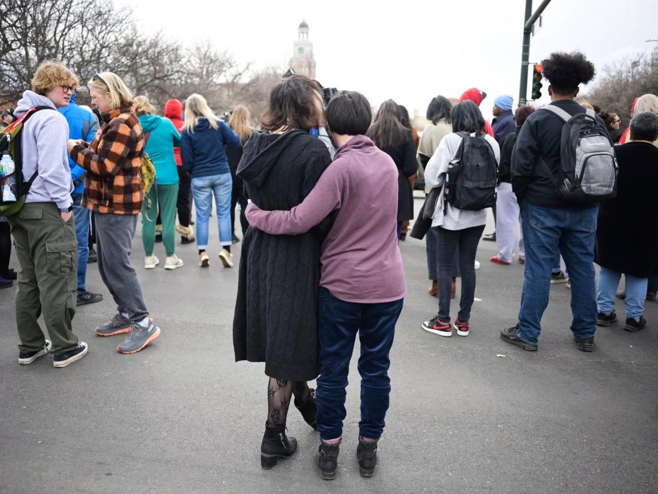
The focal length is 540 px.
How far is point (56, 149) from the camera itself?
379 cm

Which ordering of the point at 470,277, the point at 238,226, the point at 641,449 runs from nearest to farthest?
the point at 641,449 < the point at 470,277 < the point at 238,226

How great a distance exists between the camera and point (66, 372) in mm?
3937

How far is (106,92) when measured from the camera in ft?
13.8

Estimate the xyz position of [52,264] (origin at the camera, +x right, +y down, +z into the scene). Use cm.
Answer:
(-199, 13, 387)

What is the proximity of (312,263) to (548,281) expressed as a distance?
2599 mm

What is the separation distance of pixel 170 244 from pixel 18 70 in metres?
12.2

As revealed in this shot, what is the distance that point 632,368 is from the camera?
4295 millimetres

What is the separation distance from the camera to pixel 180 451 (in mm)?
2987

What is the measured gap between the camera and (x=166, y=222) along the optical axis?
6770 millimetres

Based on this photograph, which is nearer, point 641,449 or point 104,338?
point 641,449

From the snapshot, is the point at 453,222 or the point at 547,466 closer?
the point at 547,466

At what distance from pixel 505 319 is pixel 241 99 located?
159ft

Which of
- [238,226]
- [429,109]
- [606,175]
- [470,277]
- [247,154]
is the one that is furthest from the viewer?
[238,226]

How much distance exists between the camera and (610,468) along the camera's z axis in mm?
2958

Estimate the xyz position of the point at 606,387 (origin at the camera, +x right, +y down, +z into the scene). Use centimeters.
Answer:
(199, 100, 396)

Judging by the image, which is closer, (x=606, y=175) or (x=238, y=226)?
(x=606, y=175)

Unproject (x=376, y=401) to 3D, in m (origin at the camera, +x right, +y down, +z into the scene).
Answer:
(0.24, 0.79, 2.81)

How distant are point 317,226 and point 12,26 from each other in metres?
17.0

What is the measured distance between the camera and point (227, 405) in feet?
11.5

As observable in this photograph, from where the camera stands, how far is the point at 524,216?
459cm

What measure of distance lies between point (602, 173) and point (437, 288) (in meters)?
2.50

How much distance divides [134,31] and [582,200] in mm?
23133
